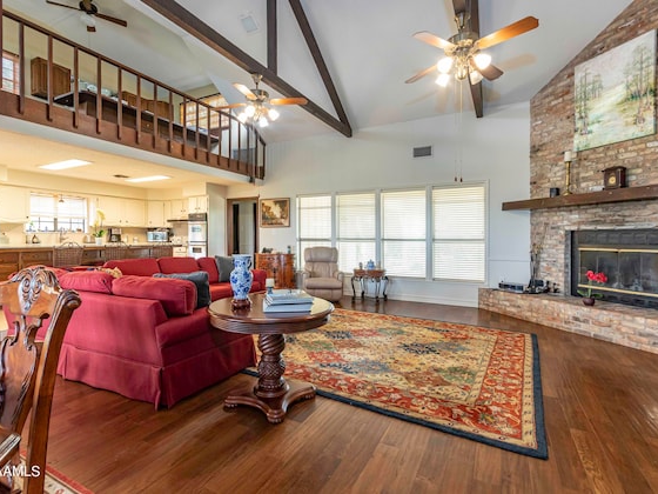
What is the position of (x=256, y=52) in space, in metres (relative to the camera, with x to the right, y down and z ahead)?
(-1.05, -2.80, 4.95)

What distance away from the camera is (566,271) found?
516 cm

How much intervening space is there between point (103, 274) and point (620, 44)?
631 centimetres

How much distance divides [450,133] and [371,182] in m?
1.63

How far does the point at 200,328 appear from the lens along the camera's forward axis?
8.53ft

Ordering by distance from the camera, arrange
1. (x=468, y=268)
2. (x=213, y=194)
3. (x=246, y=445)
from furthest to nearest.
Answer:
(x=213, y=194) → (x=468, y=268) → (x=246, y=445)

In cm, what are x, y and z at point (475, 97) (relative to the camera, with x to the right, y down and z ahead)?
(221, -228, 540)

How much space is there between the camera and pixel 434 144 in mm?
6322

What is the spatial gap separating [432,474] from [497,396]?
1.10 metres

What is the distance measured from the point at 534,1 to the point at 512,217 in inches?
115

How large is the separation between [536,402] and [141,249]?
264 inches

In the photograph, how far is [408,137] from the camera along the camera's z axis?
653 centimetres

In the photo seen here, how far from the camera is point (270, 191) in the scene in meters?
8.00

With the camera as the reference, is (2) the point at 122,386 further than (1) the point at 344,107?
No

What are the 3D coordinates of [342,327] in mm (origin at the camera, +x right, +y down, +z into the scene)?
(164, 1028, 4451)

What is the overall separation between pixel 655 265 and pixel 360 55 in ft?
15.6

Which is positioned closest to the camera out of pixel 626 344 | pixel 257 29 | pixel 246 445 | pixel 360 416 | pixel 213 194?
pixel 246 445

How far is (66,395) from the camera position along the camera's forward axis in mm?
2479

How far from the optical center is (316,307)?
96.2 inches

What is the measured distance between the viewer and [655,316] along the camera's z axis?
12.5 ft

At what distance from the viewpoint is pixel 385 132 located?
673 cm

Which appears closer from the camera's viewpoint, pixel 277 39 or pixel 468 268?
pixel 277 39
